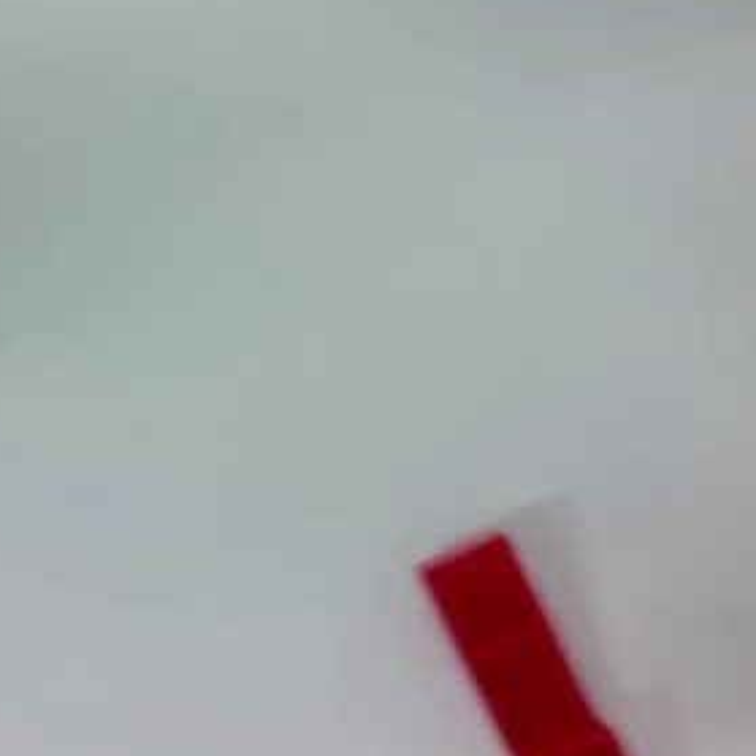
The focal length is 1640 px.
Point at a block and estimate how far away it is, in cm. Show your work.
Location: (537, 700)
Edges: (494, 720), (575, 676)
Size in the image = sqrt((575 - 494)**2 + (720 - 676)**2) = 92 px
True size ~ 1.5 cm
Distance = focal length * true size / size in the image = 1640 * 1.5 / 92 = 26.7 cm
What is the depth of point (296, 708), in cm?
27.5
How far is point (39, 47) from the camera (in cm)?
32.8
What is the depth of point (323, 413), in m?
0.292
